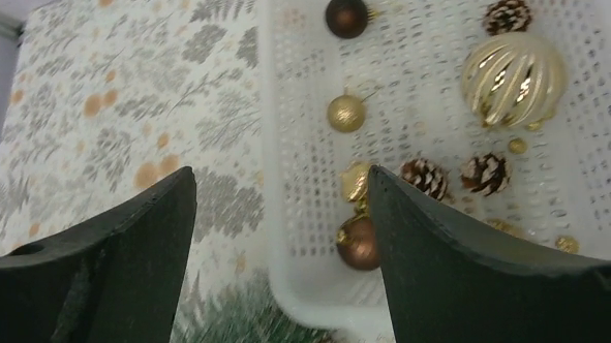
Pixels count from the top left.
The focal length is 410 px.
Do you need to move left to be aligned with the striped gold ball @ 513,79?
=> No.
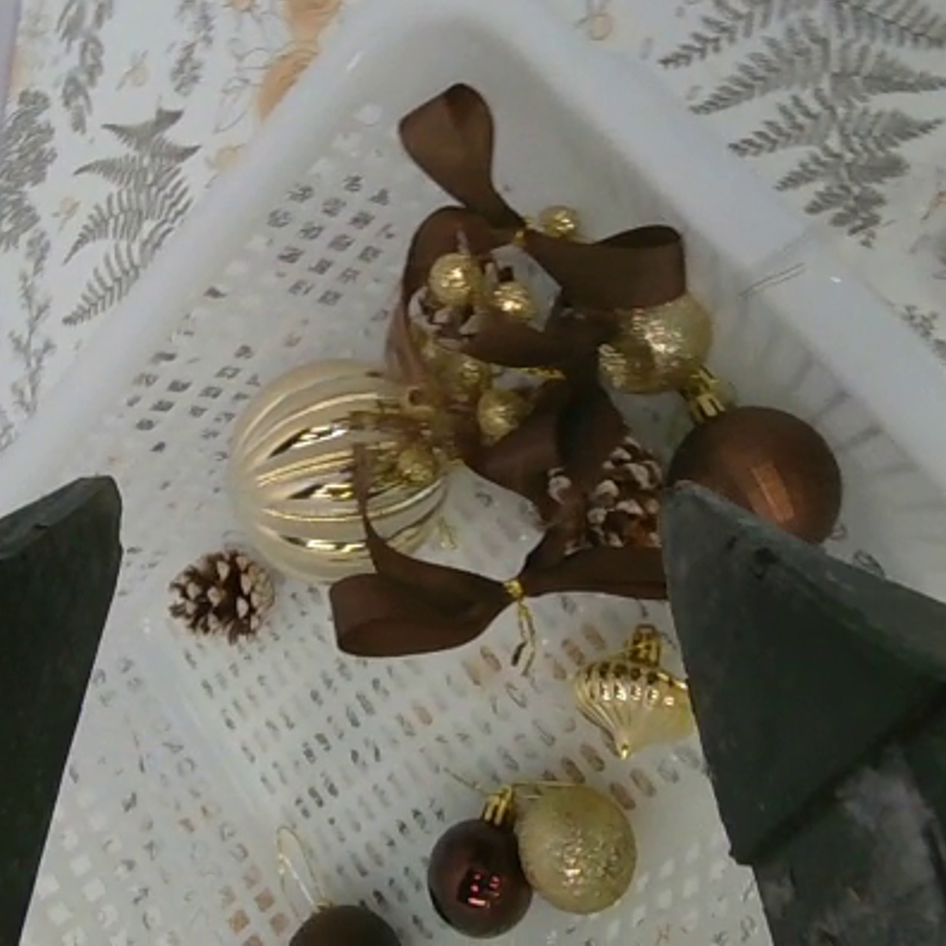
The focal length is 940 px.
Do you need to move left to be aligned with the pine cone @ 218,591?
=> Yes.
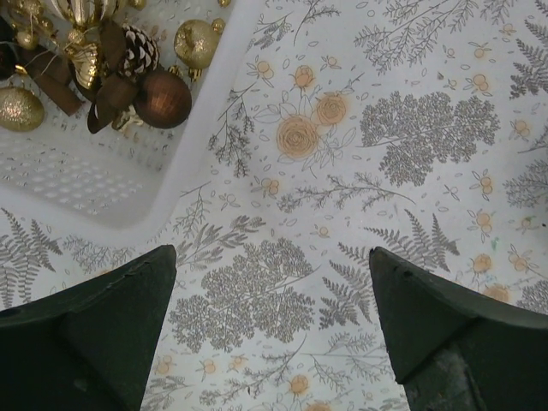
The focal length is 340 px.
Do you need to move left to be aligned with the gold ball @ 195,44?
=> Yes.
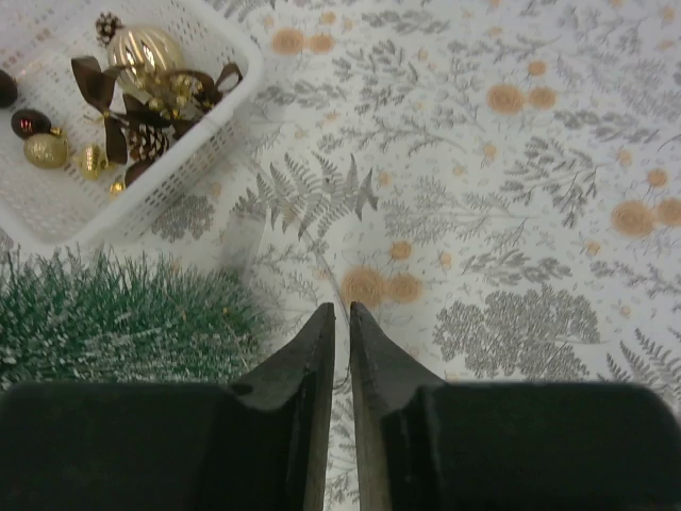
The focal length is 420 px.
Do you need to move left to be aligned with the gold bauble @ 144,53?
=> Yes.
